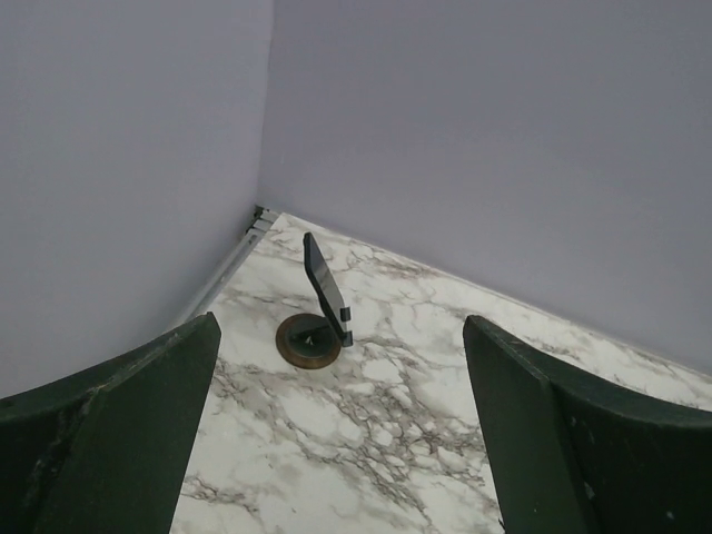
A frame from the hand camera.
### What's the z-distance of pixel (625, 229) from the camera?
664 mm

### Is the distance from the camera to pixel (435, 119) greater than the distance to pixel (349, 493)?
yes

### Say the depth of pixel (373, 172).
724 mm

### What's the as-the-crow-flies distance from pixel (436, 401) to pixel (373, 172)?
373 mm

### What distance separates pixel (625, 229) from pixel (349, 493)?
553 mm

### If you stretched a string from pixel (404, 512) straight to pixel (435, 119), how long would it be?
522 mm

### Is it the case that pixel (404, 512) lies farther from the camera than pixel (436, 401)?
no

